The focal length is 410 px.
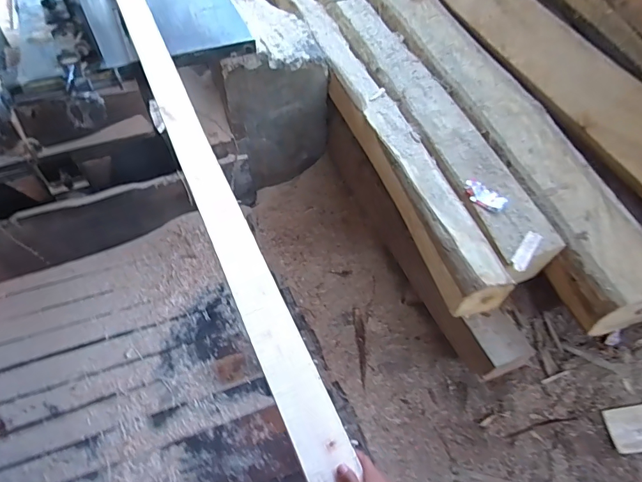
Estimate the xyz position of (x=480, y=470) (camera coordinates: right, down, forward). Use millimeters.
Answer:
(548, 790, 1349)

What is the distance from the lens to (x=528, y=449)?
1356 millimetres

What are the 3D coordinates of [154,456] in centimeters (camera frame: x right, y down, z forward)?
(-57.9, 75.5, 136.5)

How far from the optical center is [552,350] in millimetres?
1434

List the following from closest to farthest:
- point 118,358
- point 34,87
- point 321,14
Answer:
point 34,87 < point 118,358 < point 321,14

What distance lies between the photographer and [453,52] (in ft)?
5.724

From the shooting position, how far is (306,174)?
2.161 metres

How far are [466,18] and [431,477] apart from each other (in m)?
1.833

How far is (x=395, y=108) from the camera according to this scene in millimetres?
1593

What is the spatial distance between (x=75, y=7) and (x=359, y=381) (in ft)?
5.159

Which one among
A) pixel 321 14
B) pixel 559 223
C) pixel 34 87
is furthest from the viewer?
pixel 321 14

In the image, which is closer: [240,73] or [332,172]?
[240,73]

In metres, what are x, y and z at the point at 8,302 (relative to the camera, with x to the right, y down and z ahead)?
(-1.348, 0.271, 1.754)

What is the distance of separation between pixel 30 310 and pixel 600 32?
2.460 m

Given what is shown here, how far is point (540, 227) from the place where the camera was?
1.247 meters

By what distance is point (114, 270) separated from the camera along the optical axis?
183.6 centimetres

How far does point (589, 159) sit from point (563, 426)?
896 millimetres

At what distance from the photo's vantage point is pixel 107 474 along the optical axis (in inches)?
52.43

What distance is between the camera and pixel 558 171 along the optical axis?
1.360 m

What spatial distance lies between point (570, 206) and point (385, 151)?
0.600 metres

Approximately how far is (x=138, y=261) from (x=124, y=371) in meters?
0.518

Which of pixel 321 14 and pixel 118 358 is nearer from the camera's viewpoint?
pixel 118 358
